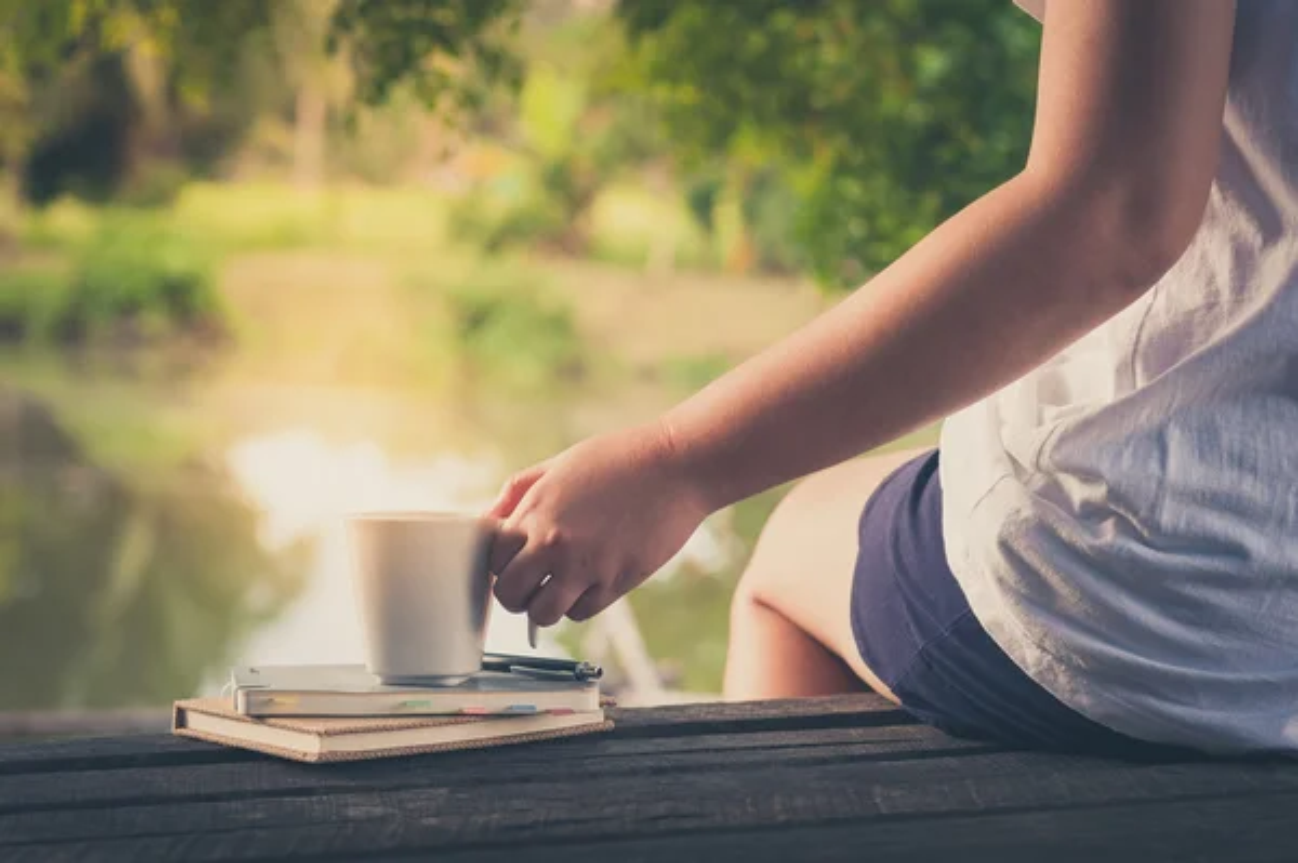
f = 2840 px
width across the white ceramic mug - 0.09 m
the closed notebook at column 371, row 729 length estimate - 0.21 m
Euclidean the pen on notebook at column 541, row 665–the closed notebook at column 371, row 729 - 0.15 m
